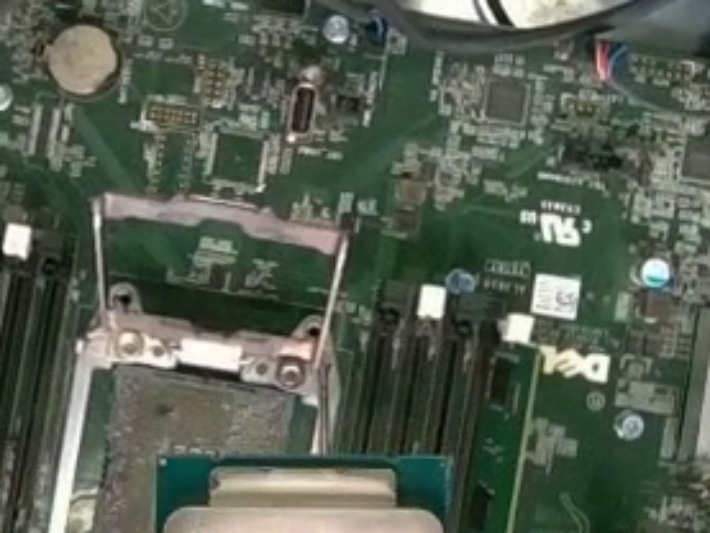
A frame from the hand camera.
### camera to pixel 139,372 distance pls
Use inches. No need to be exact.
11 inches

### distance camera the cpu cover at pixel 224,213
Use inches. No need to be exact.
11 inches

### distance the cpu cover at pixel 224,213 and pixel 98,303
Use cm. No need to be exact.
4 centimetres

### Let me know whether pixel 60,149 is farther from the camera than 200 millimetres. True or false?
True

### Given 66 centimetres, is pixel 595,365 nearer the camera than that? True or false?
True

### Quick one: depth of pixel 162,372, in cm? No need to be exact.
29 centimetres

